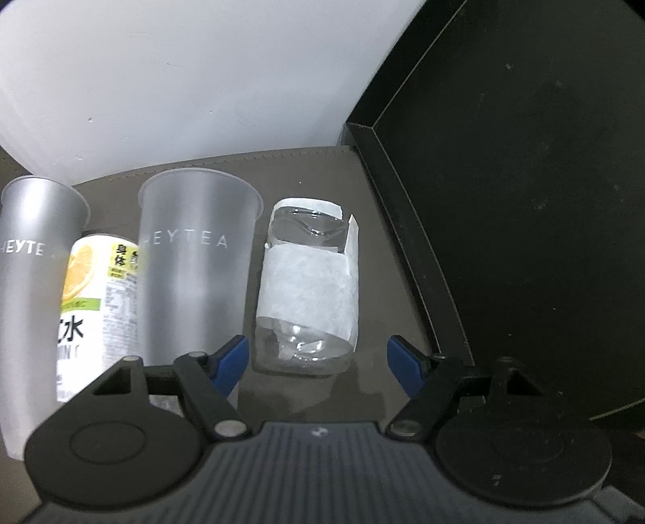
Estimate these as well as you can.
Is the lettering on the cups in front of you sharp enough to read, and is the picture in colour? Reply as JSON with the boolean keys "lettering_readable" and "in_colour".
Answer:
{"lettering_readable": true, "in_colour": true}
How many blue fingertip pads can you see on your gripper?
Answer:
There are two blue fingertip pads.
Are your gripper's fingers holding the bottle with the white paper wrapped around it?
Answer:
No, the paper-wrapped bottle is standing or lying free beyond your gripper's open fingers.
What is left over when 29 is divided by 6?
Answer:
Dividing 29 by 6 leaves a remainder of 5.
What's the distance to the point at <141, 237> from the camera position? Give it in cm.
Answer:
16.3
